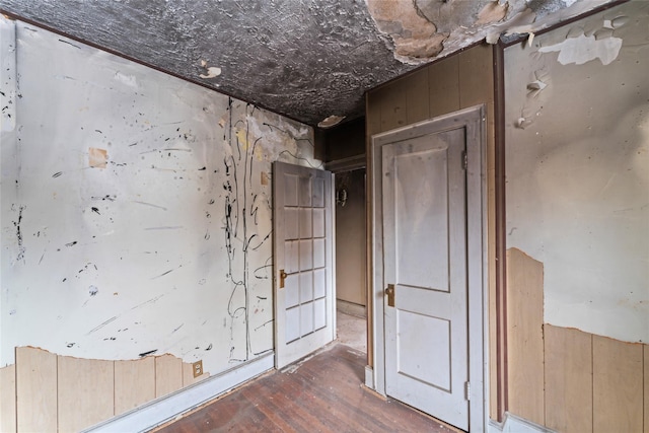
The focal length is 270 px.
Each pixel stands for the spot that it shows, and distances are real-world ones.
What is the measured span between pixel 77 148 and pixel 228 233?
43.3 inches

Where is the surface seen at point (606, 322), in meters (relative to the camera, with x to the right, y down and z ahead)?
(1.45, 0.55, 1.40)

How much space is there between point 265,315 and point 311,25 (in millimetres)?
2324

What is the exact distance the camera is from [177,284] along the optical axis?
2.01 m

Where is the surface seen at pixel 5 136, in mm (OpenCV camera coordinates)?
(-1635, -411, 1401)

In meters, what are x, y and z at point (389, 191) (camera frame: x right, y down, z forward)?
(0.51, -0.20, 2.12)

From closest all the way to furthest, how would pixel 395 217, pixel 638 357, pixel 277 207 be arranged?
pixel 638 357 → pixel 395 217 → pixel 277 207

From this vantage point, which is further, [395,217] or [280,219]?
[280,219]

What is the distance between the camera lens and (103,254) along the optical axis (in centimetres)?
169

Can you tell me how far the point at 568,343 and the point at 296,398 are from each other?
1851mm

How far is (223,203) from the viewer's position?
229 centimetres

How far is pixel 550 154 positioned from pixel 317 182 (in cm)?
202

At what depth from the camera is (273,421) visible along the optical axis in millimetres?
1915

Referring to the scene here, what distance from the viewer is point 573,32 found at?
4.88 feet

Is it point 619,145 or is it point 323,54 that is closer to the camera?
point 619,145

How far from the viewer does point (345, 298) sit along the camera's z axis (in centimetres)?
432

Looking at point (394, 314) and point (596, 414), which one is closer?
point (596, 414)

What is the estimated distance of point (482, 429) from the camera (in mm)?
1693

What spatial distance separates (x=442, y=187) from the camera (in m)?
1.88

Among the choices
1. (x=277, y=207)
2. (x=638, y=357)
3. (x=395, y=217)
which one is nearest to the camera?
(x=638, y=357)

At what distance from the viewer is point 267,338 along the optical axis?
8.55 ft

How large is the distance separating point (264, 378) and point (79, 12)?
2.80 m

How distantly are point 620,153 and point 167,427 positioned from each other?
124 inches
